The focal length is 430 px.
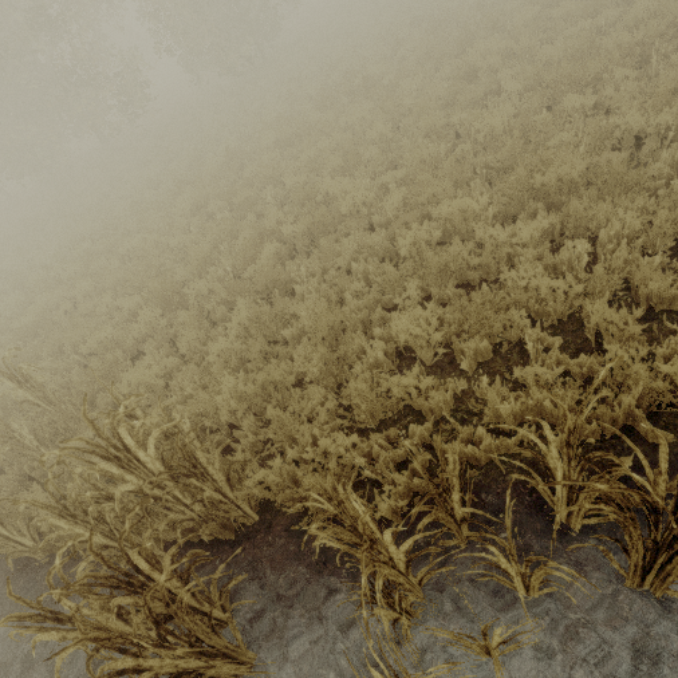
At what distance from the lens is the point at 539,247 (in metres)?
5.66

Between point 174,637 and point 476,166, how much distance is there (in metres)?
7.53

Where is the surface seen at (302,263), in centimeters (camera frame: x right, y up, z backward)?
(-65, 130, -761)

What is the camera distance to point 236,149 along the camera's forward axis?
48.8ft

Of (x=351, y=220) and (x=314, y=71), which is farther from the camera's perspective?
(x=314, y=71)

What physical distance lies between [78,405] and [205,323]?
2.22 meters

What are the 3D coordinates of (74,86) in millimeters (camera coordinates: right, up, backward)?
(-12014, 11360, -20015)

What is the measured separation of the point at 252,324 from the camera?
19.7 feet

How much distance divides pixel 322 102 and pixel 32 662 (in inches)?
562

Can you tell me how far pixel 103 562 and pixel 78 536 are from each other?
2.58 feet

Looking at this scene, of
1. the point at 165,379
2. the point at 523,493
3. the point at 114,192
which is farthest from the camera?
the point at 114,192

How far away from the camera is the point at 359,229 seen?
7.60 m

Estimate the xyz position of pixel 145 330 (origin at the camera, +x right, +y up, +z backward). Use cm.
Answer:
(-333, 13, -732)

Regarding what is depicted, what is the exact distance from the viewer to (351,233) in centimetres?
776

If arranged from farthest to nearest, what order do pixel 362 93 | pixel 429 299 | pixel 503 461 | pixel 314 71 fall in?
1. pixel 314 71
2. pixel 362 93
3. pixel 429 299
4. pixel 503 461

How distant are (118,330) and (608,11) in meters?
12.3

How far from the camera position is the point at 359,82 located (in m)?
13.9

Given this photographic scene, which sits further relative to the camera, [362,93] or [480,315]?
[362,93]

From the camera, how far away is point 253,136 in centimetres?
1467

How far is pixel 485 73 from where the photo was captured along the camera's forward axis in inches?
415

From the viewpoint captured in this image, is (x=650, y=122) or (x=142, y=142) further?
(x=142, y=142)

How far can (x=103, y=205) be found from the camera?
14.8 meters

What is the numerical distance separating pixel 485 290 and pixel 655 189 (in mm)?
2679
